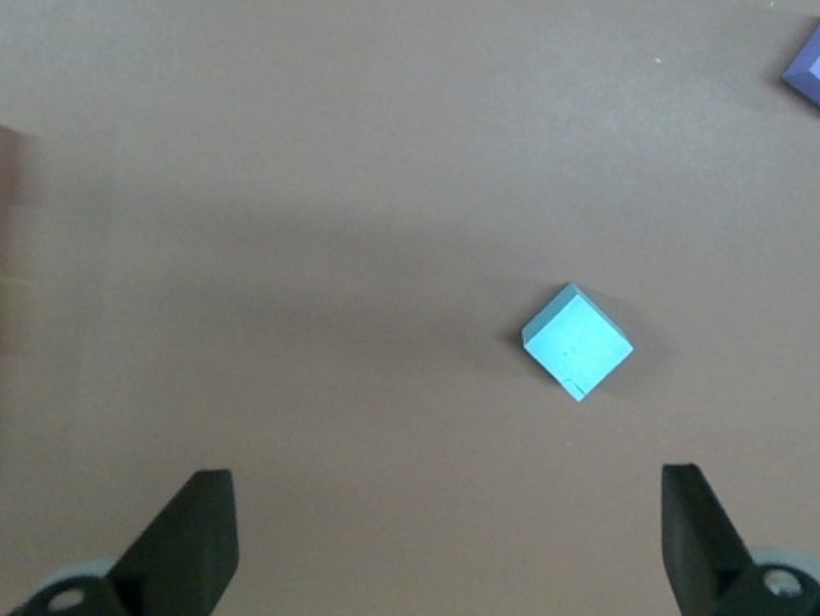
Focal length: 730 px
[INFO] sideways move to the light blue block at column 571, row 338 (mm; positive means left): -70
[INFO] jaw tips to the light blue block at column 571, row 338 forward along the gripper's axis (mm): 383
